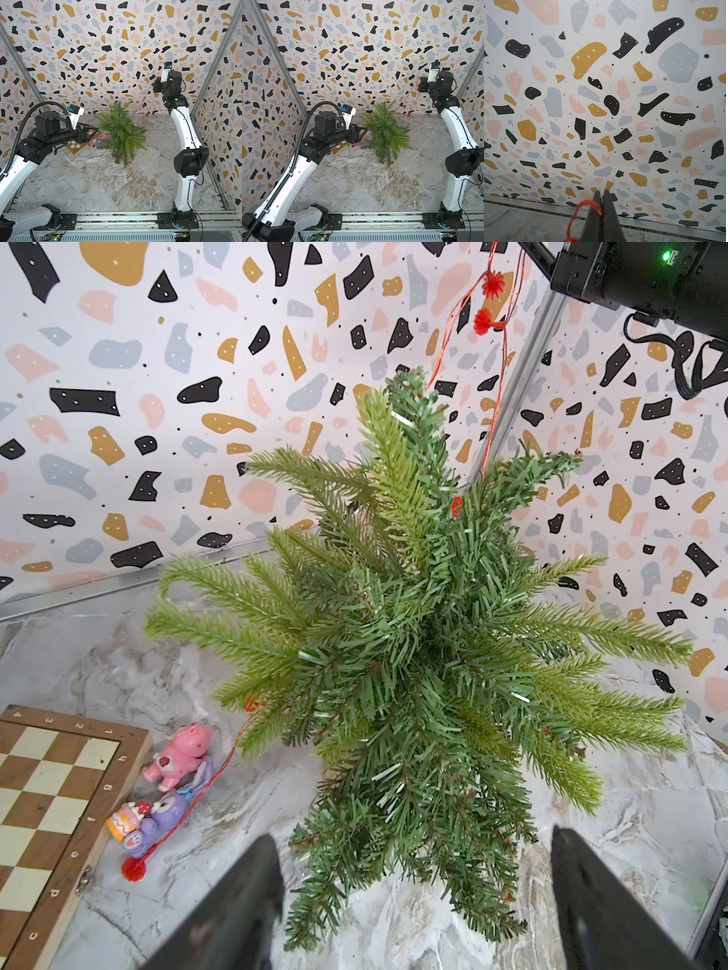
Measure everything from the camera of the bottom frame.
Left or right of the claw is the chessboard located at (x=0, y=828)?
left

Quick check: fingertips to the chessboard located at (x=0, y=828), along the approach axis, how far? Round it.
0.16 m

